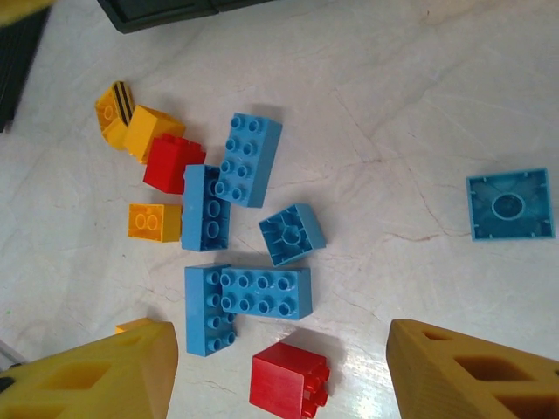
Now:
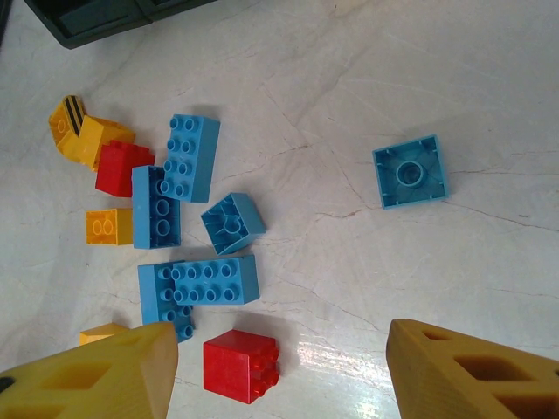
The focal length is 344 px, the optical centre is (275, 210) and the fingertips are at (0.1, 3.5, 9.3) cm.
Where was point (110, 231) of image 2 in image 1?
[154, 227]
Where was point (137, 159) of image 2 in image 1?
[191, 156]
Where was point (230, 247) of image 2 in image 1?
[289, 260]
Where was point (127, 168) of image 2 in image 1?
[179, 165]
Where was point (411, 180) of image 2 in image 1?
[508, 213]
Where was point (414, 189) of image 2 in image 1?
[509, 223]
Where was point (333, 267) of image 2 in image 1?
[399, 292]
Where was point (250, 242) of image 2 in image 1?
[308, 255]
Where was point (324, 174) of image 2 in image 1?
[398, 192]
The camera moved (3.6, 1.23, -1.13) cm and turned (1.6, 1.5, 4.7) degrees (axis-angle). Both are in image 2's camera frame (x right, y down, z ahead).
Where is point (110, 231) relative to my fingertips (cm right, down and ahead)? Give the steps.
Match in image 1: (154, 227)
Lens distortion: small
Corrected for the turn = (154, 227) rotated by (-1.6, -1.5, -4.7) degrees = (146, 247)
Disparity in x = 146 − 110 = 36 px
Pixels from centre = 146 − 275 = -129 px
Depth = (focal length × move right − pixels from centre × move ahead) ÷ disparity = (344 × 3.6 − (-129) × (-1.13)) ÷ 36 = (1238.4 − 145.77) ÷ 36 = 1092.63 ÷ 36 = 30.4 cm
Right of the camera = (x − centre x) × depth ÷ focal length = (110 − 275) × 30.4 ÷ 344 = -14.6 cm
Down from the camera = (y − centre y) × depth ÷ focal length = (231 − 210) × 30.4 ÷ 344 = 1.9 cm
Offset = (right, down, depth) − fingertips = (-14.6, 1.9, 30.4) − (0.1, 3.5, 9.3) = (-14.7, -1.6, 21.1) cm
Is that point where the fingertips would close? no
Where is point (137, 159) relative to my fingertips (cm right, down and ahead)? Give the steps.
Match in image 1: (191, 156)
Lens distortion: small
Corrected for the turn = (191, 156) rotated by (-1.6, -1.5, -4.7) degrees = (178, 173)
Disparity in x = 178 − 137 = 41 px
Pixels from centre = 178 − 275 = -97 px
Depth = (focal length × move right − pixels from centre × move ahead) ÷ disparity = (344 × 3.6 − (-97) × (-1.13)) ÷ 41 = (1238.4 − 109.61) ÷ 41 = 1128.79 ÷ 41 = 27.5 cm
Right of the camera = (x − centre x) × depth ÷ focal length = (137 − 275) × 27.5 ÷ 344 = -11.0 cm
Down from the camera = (y − centre y) × depth ÷ focal length = (159 − 210) × 27.5 ÷ 344 = -4.1 cm
Offset = (right, down, depth) − fingertips = (-11.0, -4.1, 27.5) − (0.1, 3.5, 9.3) = (-11.1, -7.6, 18.2) cm
Is that point where the fingertips would close? no
